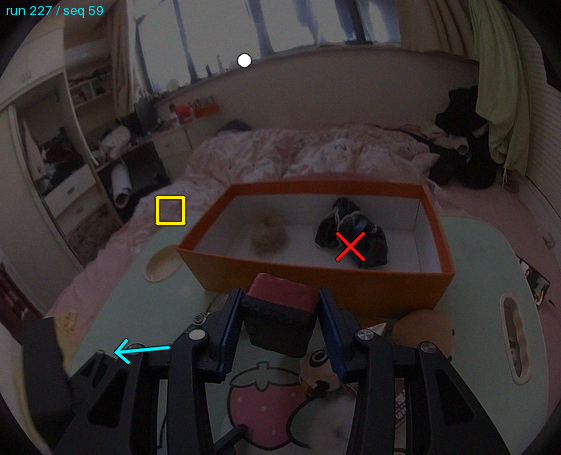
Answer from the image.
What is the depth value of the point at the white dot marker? approximately 114.0cm
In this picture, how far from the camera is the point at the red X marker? approximately 20.5cm
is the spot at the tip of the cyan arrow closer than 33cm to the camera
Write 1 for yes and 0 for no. 1
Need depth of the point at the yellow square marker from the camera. approximately 67.2cm
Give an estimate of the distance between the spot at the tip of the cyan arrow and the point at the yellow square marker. approximately 57.6cm
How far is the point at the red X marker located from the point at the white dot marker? approximately 162.7cm
